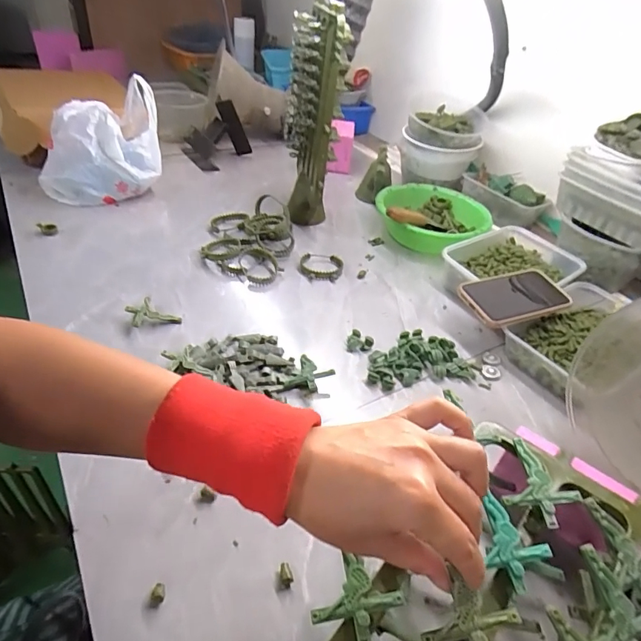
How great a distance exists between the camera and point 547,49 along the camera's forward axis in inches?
34.17

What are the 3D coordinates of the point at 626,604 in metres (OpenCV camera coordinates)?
(0.192, 0.178, 0.281)

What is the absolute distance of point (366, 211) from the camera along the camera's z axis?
0.889 metres

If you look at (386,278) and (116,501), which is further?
(386,278)

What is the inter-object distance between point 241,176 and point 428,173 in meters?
0.414

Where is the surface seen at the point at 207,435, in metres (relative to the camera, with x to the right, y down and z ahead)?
(-0.063, 0.065, 0.250)

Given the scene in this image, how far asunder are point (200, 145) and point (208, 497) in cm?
84.5

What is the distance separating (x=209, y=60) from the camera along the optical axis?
1375mm

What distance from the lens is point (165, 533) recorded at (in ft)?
1.244

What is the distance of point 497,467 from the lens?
42.2 centimetres

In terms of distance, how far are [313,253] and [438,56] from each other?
703 millimetres

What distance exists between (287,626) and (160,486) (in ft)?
0.537

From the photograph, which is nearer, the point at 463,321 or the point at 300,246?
the point at 463,321

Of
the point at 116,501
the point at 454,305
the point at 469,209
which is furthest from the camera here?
the point at 469,209

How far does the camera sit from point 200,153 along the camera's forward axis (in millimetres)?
1023

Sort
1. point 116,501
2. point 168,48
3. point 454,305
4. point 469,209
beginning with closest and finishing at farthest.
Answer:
point 116,501, point 454,305, point 469,209, point 168,48

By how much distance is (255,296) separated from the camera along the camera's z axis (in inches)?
25.78

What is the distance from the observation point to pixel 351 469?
9.50 inches

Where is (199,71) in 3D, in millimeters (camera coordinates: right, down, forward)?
(-374, -766, 1378)

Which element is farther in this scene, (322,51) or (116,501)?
(322,51)

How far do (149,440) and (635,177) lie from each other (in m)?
0.735

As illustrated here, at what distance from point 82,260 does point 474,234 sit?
2.061 ft

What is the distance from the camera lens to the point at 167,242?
75.9 cm
